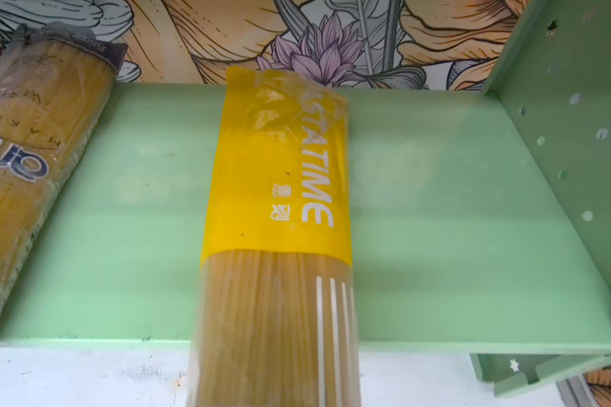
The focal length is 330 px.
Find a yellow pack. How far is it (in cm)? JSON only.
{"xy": [279, 201], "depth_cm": 15.9}
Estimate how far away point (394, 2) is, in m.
0.279
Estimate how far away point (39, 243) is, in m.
0.185
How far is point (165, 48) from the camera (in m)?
0.303
